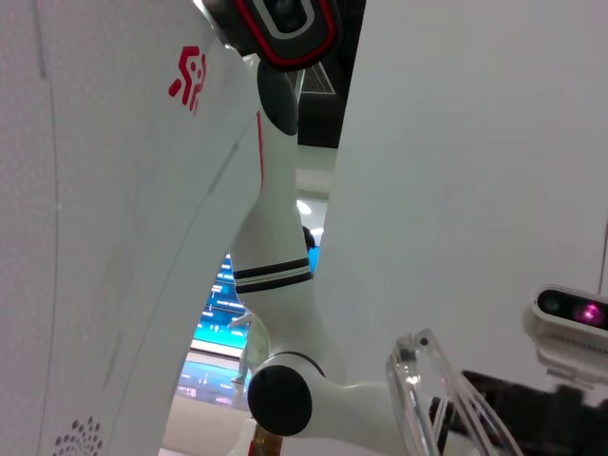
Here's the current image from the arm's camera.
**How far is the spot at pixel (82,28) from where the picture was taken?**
About 20.4 cm

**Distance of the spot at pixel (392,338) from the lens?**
About 81.8 cm

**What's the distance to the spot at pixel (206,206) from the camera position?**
About 33.5 cm

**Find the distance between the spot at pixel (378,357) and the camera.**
About 82.0 cm

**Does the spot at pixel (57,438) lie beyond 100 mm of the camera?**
Yes

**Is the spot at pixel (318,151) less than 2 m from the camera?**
No

